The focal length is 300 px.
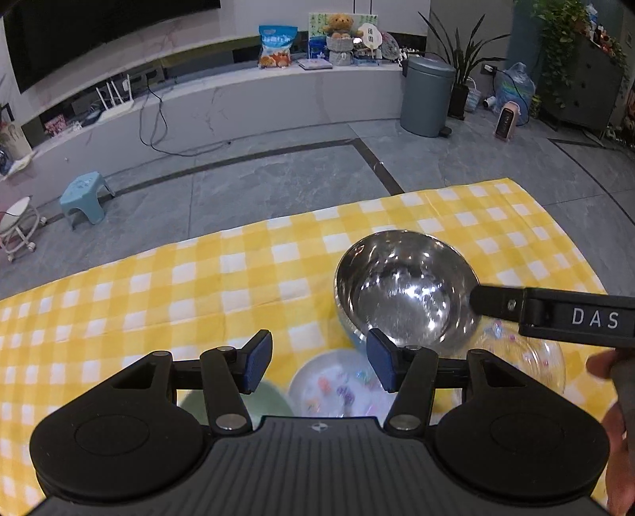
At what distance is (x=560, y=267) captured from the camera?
33.4 centimetres

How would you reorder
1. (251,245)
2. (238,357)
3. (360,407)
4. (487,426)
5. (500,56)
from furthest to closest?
(500,56) > (251,245) > (360,407) > (238,357) > (487,426)

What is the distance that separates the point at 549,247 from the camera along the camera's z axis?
0.360 metres

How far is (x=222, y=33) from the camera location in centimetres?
112.5

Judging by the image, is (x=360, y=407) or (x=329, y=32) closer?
(x=360, y=407)

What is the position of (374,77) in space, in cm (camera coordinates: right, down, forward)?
(28.5, -97.5, 130.1)

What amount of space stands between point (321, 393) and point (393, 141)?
4.508ft

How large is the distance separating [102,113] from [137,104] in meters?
0.240

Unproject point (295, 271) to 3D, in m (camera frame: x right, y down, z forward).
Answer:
(-0.027, 0.008, 0.338)

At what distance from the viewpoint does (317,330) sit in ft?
0.958

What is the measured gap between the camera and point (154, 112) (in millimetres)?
1121

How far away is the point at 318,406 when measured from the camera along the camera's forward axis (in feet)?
0.789

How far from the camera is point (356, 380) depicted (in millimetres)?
255

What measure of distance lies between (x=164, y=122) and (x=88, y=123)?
18.59 inches

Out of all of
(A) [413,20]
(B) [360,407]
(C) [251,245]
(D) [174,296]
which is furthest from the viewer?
(A) [413,20]

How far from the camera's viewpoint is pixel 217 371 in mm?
85

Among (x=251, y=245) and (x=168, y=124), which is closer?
(x=251, y=245)

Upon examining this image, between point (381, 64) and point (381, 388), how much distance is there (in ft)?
5.390

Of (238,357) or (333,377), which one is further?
(333,377)

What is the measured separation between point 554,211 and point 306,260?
1359 millimetres

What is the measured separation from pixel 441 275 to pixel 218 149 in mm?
1361

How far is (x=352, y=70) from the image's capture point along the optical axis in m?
1.254

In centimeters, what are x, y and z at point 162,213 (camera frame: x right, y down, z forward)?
(-61.5, -20.3, 104.3)
